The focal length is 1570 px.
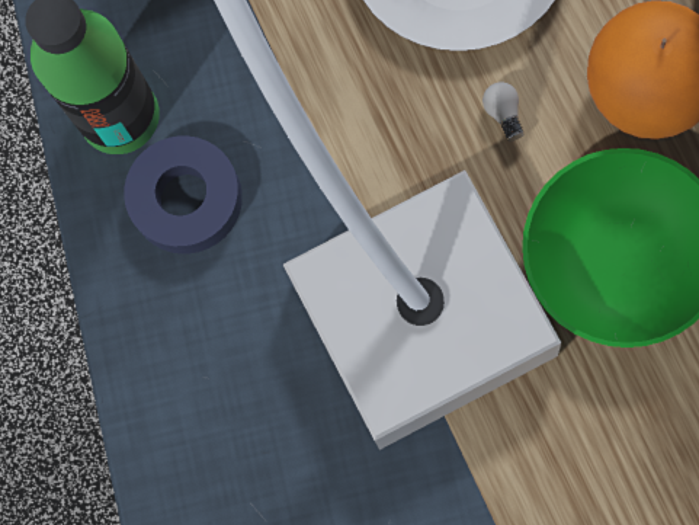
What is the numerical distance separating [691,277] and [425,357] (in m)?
0.172

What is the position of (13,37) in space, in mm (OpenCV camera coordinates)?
(-382, -256, 1811)

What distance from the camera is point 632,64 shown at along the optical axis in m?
0.907

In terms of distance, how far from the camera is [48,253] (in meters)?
1.745

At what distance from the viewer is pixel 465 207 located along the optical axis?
36.27 inches

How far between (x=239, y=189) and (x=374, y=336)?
136 millimetres

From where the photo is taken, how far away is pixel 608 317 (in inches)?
36.91

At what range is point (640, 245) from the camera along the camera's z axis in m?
0.951

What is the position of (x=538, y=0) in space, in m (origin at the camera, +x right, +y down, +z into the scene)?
(0.118, -0.164, 0.983)

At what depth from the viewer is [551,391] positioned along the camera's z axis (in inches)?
36.92

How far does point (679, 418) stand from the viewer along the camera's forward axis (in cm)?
92.7

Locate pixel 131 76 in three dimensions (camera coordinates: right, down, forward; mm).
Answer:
(-127, -108, 924)

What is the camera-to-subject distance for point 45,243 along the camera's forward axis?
1749mm

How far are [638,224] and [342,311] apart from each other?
0.193 metres

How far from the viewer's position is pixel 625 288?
945 mm
